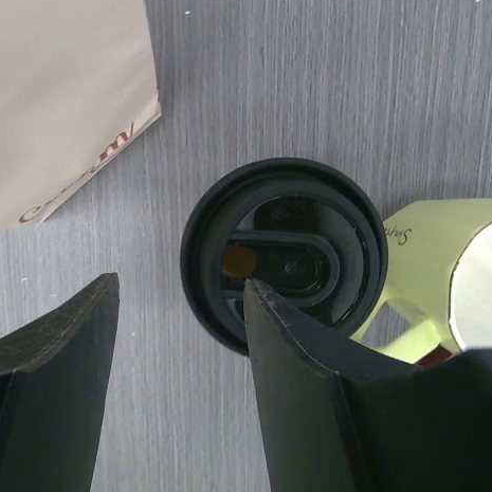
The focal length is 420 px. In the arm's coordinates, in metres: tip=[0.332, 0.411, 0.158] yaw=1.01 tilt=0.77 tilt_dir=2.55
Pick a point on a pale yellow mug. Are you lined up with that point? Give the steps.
Pale yellow mug: at (454, 283)
Where the gripper would land, going straight down: (178, 274)
Offset right in the image ≈ 0.117 m
Offset up in the image ≈ -0.003 m
Image right, in the arm's axes = (cos(yaw), sin(yaw)) = (cos(1.01), sin(1.01)) = (0.532, 0.847)
Image up, in the arm's axes = (-sin(yaw), cos(yaw)) = (-0.847, 0.532)
Move = offset right × image right + offset up × image up = 0.117 × (0.532, 0.847) + (-0.003) × (-0.847, 0.532) = (0.065, 0.098) m
Target = tip + move = (0.332, 0.411) + (0.065, 0.098) = (0.397, 0.509) m
Length of the move = √(0.065² + 0.098²) = 0.118 m
Lined up (within 0.02 m)? 0.118 ≥ 0.02, so no
